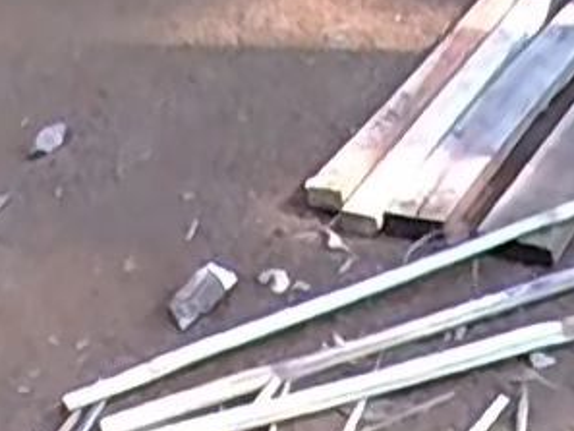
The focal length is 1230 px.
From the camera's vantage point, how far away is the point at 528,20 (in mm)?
1920

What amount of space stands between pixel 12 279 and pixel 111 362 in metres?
0.244

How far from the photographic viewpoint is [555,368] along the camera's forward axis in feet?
3.957

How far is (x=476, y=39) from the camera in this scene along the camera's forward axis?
1.887 m

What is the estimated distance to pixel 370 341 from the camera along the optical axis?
1.309m

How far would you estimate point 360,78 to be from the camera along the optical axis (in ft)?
6.204

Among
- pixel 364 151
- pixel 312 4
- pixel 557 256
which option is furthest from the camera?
pixel 312 4

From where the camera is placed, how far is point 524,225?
142.3 centimetres

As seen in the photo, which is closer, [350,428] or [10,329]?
[350,428]

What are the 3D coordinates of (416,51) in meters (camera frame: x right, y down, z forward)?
(0.206, -0.261, 1.961)

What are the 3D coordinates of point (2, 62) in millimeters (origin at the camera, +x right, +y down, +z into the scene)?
(-458, -247, 2103)

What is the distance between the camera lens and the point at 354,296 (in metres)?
1.405

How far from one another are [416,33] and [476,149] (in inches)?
19.08

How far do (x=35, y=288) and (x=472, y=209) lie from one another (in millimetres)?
528

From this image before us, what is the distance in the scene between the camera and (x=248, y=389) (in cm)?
125.3

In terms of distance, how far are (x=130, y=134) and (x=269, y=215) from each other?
0.307m

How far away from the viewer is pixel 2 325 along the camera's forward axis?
1466mm

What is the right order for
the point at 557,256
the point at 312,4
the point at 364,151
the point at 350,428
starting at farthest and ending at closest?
the point at 312,4
the point at 364,151
the point at 557,256
the point at 350,428

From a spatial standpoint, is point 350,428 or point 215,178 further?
point 215,178

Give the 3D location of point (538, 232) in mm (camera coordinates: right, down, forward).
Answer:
(291, 19, 1410)

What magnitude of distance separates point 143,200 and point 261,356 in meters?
0.395

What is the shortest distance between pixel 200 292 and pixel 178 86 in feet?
1.924

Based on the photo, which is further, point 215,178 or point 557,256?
point 215,178
